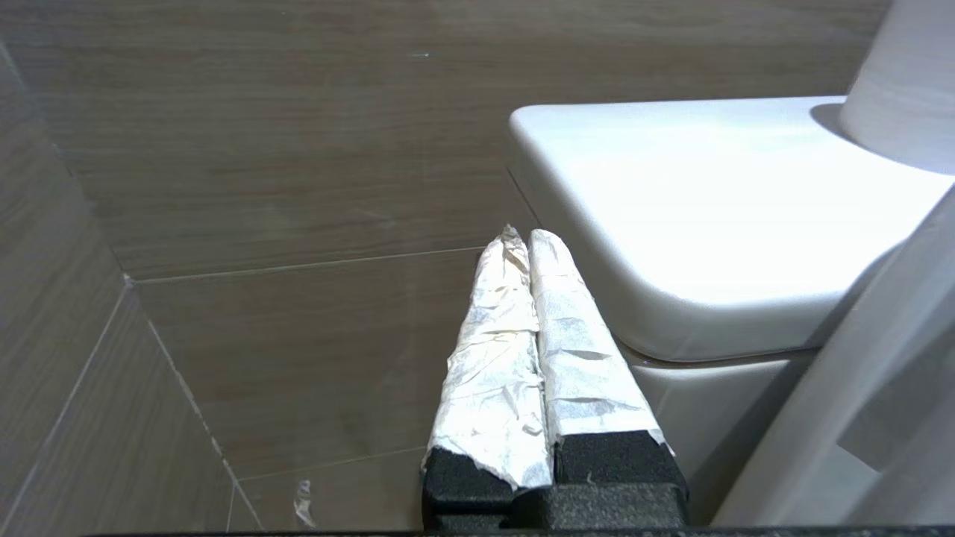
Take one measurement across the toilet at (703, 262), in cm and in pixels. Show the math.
Actual size ~ 17.0 cm
Edges: (510, 123), (819, 346)
Size in the image = sqrt((819 - 510)**2 + (346 - 123)**2) = 381 px
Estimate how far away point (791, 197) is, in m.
0.191
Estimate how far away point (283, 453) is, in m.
0.544
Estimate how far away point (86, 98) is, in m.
0.288
